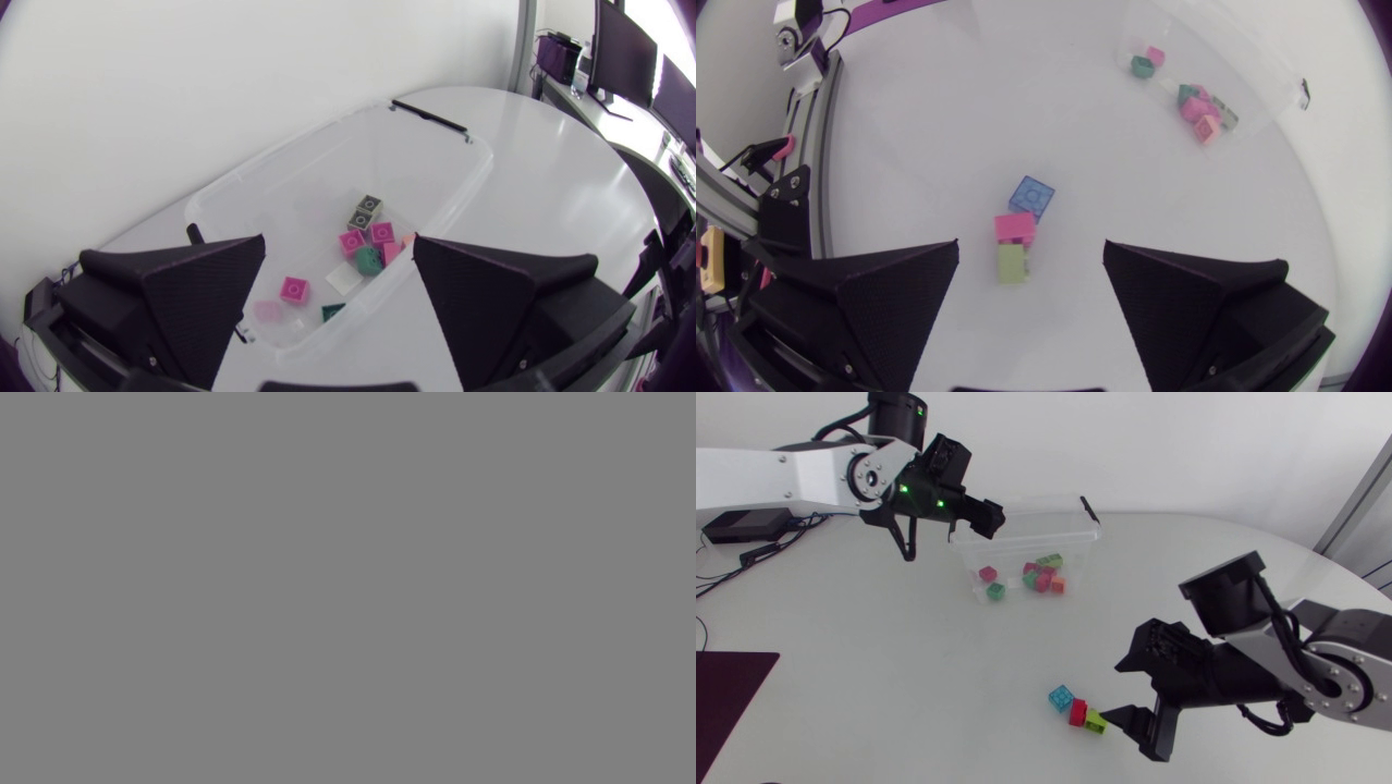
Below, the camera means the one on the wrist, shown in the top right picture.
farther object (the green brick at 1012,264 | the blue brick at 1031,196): the blue brick
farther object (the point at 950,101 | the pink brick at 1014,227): the point at 950,101
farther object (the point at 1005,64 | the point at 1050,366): the point at 1005,64
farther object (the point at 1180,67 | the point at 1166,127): the point at 1180,67
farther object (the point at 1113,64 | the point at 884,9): the point at 884,9
